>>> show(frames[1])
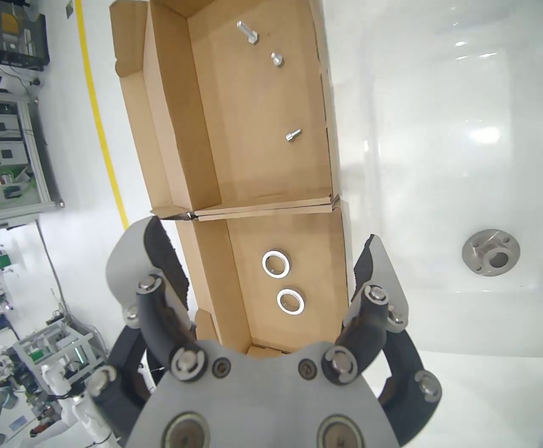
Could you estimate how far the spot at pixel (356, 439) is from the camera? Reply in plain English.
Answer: That's 1.8 inches.
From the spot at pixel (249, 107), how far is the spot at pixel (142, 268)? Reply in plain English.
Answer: I get 11.6 inches.
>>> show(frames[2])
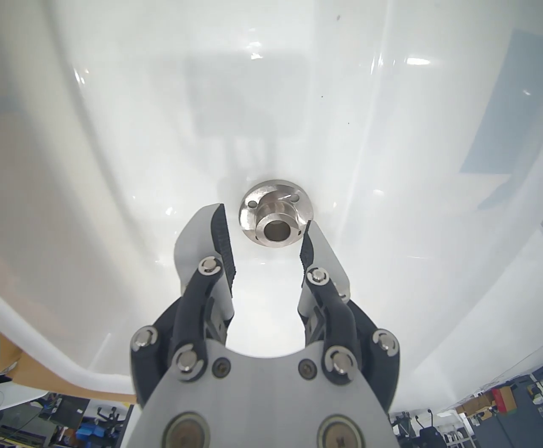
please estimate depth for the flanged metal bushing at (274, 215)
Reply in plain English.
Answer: Close to 5.3 inches.
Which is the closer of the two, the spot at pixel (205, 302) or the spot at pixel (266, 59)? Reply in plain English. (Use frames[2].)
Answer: The spot at pixel (205, 302) is nearer.
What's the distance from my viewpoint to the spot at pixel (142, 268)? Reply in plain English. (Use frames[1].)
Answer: I'd say 3.3 inches.
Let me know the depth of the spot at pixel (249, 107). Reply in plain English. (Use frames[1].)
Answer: Approximately 11.8 inches.
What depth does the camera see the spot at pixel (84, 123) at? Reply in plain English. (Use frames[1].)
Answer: Roughly 65.9 inches from the viewpoint.
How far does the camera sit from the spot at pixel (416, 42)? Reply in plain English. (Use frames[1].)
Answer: 7.8 inches.
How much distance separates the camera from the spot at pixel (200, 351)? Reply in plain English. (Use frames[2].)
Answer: 2.4 inches or so.
